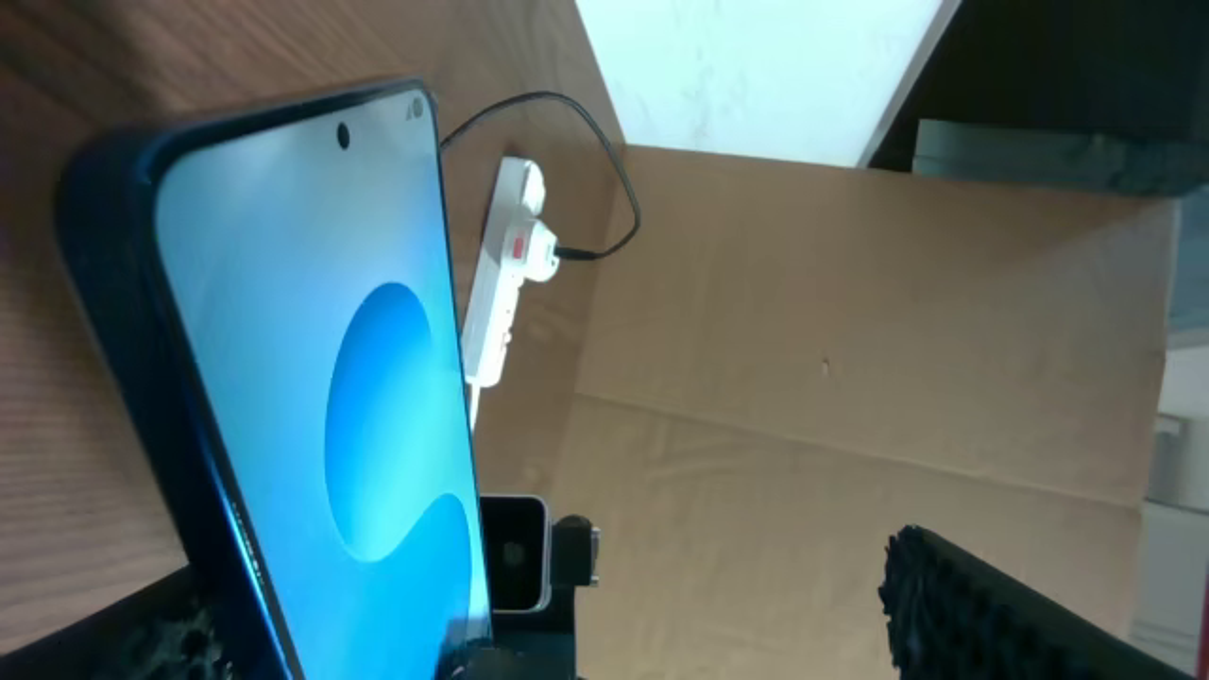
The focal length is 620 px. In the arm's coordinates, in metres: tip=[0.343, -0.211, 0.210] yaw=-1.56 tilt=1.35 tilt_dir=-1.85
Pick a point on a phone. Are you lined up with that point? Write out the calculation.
Phone: pixel (291, 320)
Going straight down, the gripper lands at: (398, 512)
Error right in the image: about -0.004 m
Error up in the image: about 0.044 m
Image right, in the arm's axes = (cos(yaw), sin(yaw)) = (cos(-1.56), sin(-1.56)) = (0.011, -1.000)
Image up, in the arm's axes = (-sin(yaw), cos(yaw)) = (1.000, 0.011)
Move = error right * image right + error up * image up = -0.004 * (0.011, -1.000) + 0.044 * (1.000, 0.011) = (0.044, 0.004) m
Target = tip + move = (0.343, -0.211) + (0.044, 0.004) = (0.387, -0.207) m
Distance to move = sqrt(0.044^2 + 0.004^2) = 0.044 m
Lined up (within 0.02 m)? 0.044 >= 0.02, so no
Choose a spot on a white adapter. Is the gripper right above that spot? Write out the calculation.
White adapter: pixel (518, 257)
Going straight down, the gripper lands at: (398, 512)
Error right in the image: about 0.361 m
Error up in the image: about -0.212 m (measured in the arm's xy plane; from this camera angle, the point appears above the landing spot)
Image right, in the arm's axes = (cos(yaw), sin(yaw)) = (cos(-1.56), sin(-1.56)) = (0.011, -1.000)
Image up, in the arm's axes = (-sin(yaw), cos(yaw)) = (1.000, 0.011)
Move = error right * image right + error up * image up = 0.361 * (0.011, -1.000) + (-0.212) * (1.000, 0.011) = (-0.208, -0.363) m
Target = tip + move = (0.343, -0.211) + (-0.208, -0.363) = (0.135, -0.574) m
Distance to move = sqrt((-0.208)^2 + (-0.363)^2) = 0.418 m
Lined up (within 0.02 m)? 0.418 >= 0.02, so no
